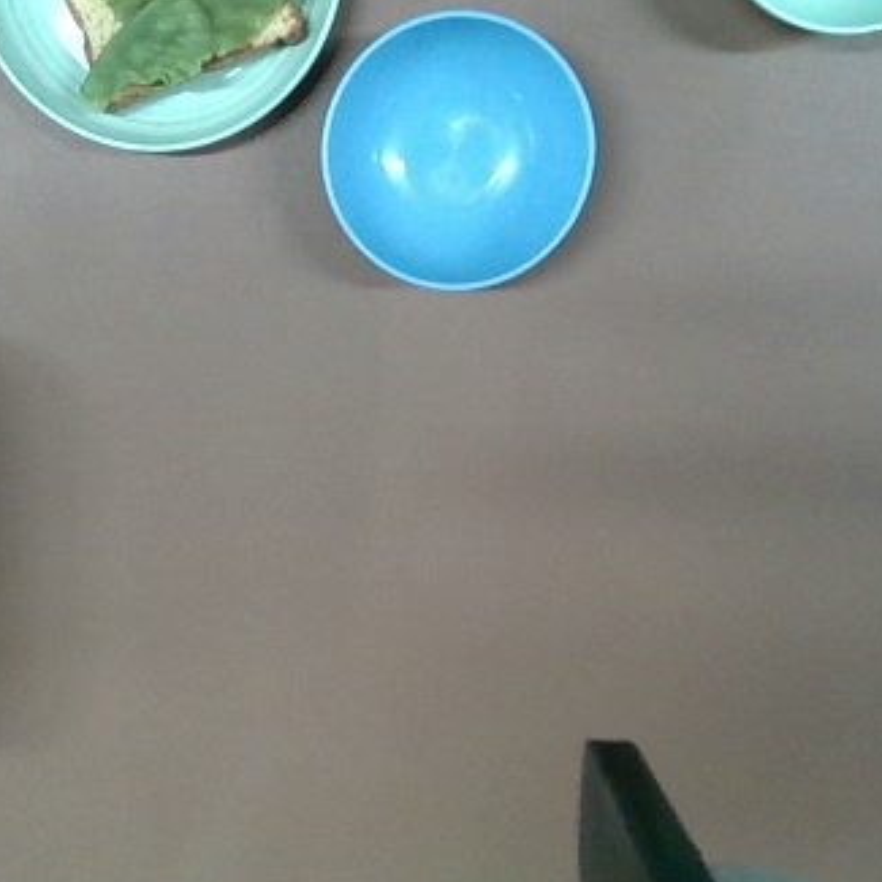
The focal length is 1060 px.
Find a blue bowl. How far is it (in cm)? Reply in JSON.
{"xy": [459, 131], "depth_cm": 55.6}
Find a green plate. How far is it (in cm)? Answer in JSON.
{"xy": [25, 23], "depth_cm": 56.3}
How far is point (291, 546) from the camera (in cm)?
63.0
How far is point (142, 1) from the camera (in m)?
0.540
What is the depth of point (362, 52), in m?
0.564
